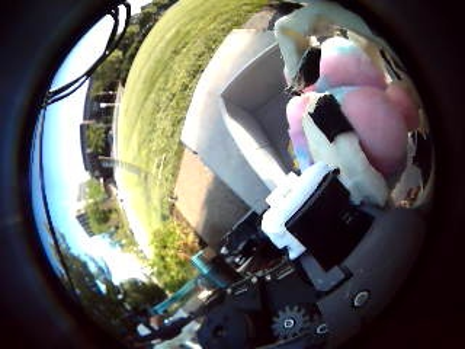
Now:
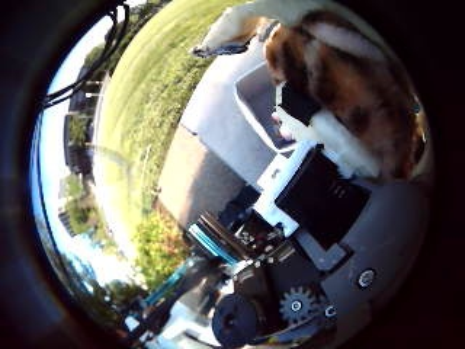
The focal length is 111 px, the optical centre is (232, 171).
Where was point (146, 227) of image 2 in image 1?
[162, 234]
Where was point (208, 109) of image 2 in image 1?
[206, 124]
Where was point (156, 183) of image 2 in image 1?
[172, 191]
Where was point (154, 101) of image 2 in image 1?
[164, 110]
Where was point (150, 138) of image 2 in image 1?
[164, 148]
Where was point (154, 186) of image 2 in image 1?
[171, 194]
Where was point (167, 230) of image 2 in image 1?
[184, 237]
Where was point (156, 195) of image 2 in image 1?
[173, 202]
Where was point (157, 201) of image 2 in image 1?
[174, 208]
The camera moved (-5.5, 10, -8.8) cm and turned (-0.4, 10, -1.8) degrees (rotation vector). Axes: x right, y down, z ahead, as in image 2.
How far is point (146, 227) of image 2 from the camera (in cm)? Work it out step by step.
Match in image 1: (162, 234)
Lens distortion: too large to triangulate
Depth by eye ≈ 143.7 cm
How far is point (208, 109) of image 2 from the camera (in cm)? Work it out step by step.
Match in image 1: (206, 124)
Lens distortion: too large to triangulate
Depth by eye ≈ 47.6 cm
